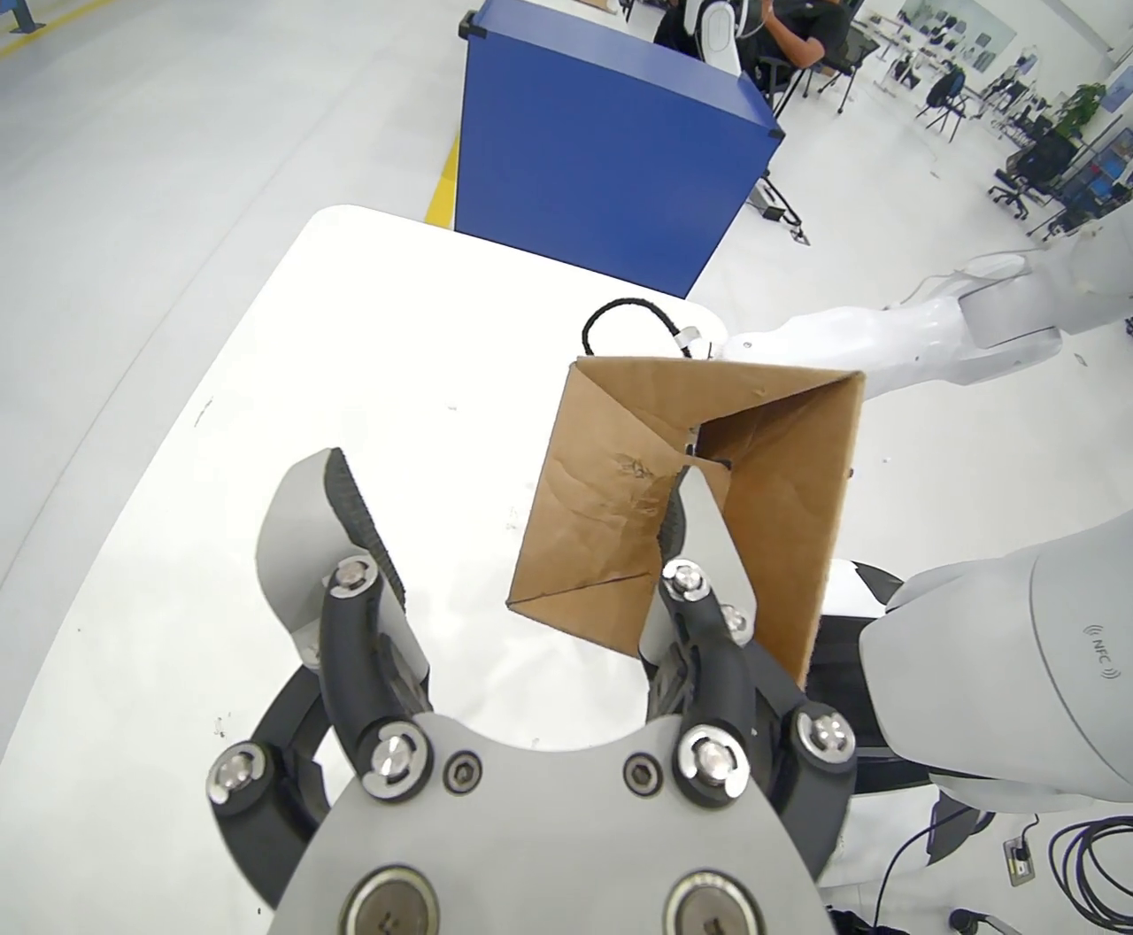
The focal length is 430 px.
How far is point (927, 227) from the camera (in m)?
3.170
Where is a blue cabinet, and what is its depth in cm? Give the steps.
Position in the image: (602, 151)
Edges: (463, 107), (747, 194)
Apparent span = √((747 - 463)² + (194 - 107)²) = 297 px
Real span ≈ 61.3 cm
Distance = focal length × real span / apparent span = 430 × 61.3 / 297 = 88.8 cm
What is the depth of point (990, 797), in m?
0.355
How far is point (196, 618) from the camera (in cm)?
30.3
